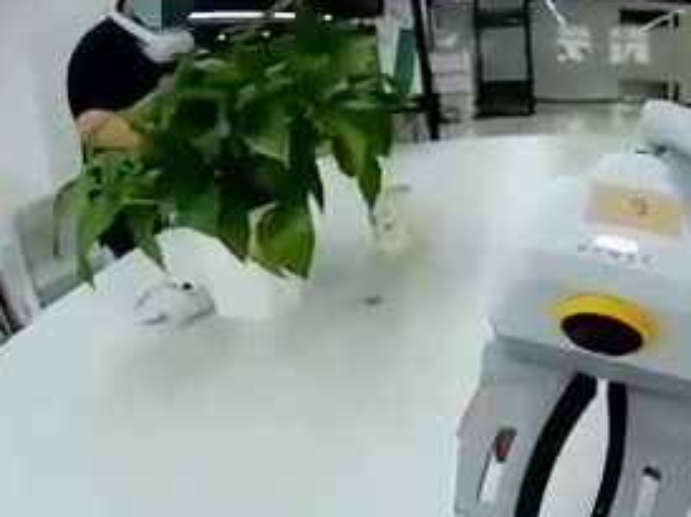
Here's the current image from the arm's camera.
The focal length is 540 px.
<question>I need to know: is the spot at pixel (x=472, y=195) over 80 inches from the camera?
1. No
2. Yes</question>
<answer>1</answer>
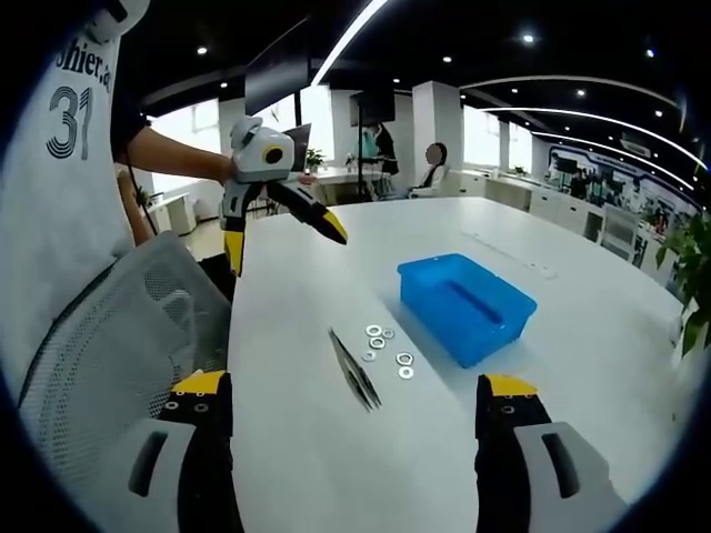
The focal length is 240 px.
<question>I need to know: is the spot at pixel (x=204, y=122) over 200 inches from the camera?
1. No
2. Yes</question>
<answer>1</answer>
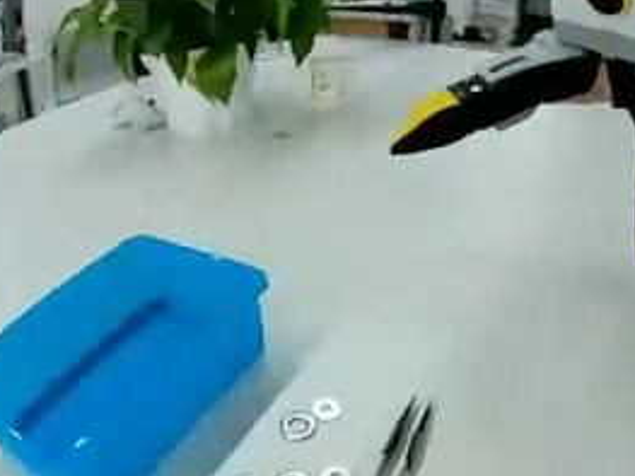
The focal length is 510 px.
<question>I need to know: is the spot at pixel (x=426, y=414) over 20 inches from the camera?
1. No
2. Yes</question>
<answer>1</answer>
